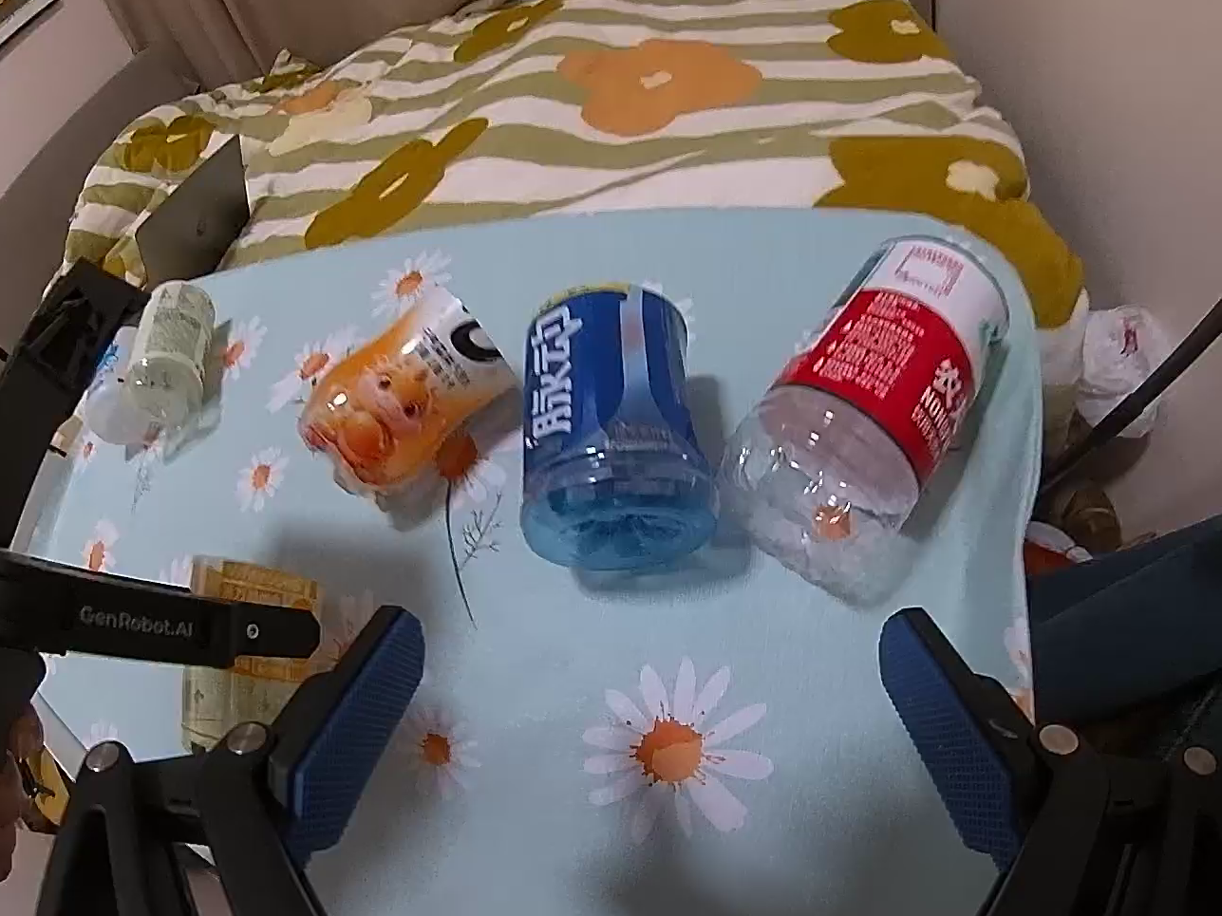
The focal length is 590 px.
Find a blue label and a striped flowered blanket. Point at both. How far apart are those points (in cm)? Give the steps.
Blue label: at (605, 375), depth ≈ 18.4 cm
Striped flowered blanket: at (789, 79), depth ≈ 65.4 cm
Offset across the image ≈ 52.4 cm
Depth offset = 65.4 - 18.4 = 47.0 cm
Total distance = √(offset across the image² + depth offset²) = √(52.4² + 47.0²) = 70.4 cm
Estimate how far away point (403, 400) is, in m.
0.215
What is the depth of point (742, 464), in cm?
18.7
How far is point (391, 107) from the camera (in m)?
0.874
